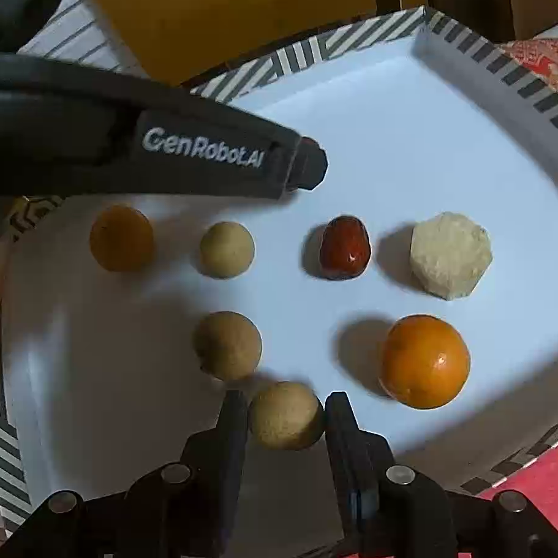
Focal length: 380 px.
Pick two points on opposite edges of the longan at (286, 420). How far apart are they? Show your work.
Physical span ≈ 2.2 cm
Edge pixels: (286, 381), (286, 449)
Apparent span = 449 - 381 = 68 px
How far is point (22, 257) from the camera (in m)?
0.211
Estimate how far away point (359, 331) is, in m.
0.148
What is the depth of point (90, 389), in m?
0.171
